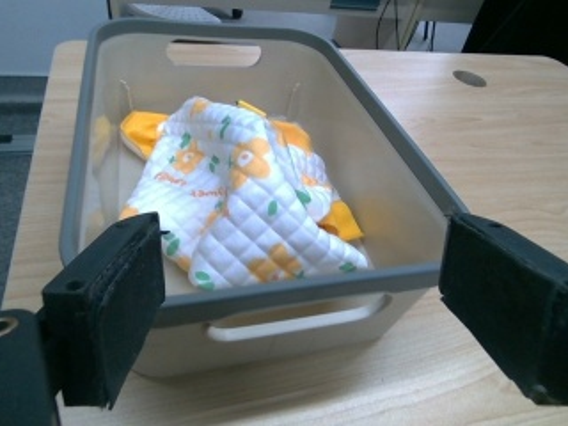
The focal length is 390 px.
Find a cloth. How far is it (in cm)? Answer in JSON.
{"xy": [238, 190], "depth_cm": 19.6}
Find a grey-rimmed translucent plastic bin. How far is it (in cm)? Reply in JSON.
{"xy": [407, 206], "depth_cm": 23.9}
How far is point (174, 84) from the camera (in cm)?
34.7
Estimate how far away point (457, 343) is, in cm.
24.6
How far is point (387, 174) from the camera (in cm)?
25.6
